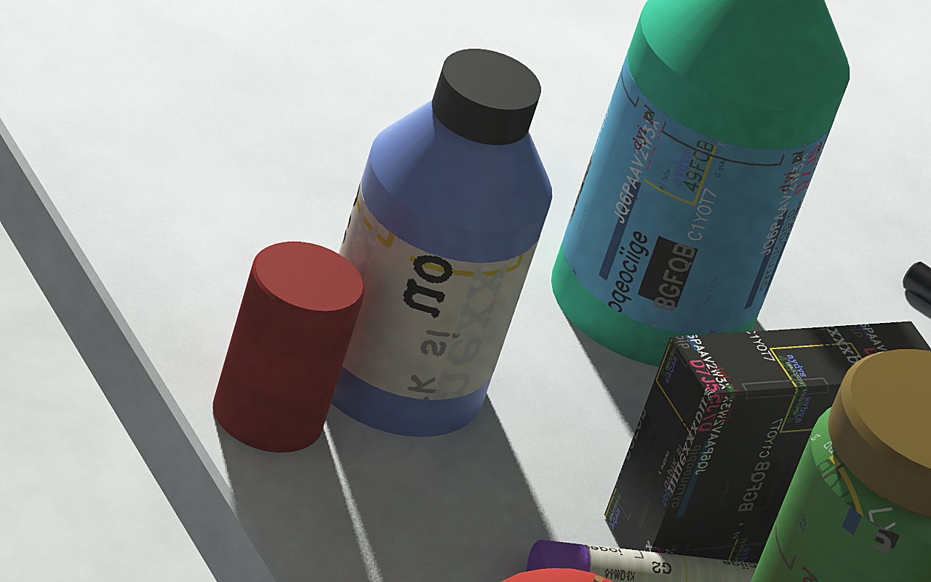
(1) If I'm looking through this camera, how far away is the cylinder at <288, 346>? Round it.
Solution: approximately 115 centimetres
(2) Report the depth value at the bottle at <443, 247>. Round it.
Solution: approximately 116 centimetres
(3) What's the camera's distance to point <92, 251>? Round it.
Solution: approximately 123 centimetres
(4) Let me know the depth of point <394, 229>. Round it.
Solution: approximately 116 centimetres
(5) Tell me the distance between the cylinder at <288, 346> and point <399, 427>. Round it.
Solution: approximately 6 centimetres
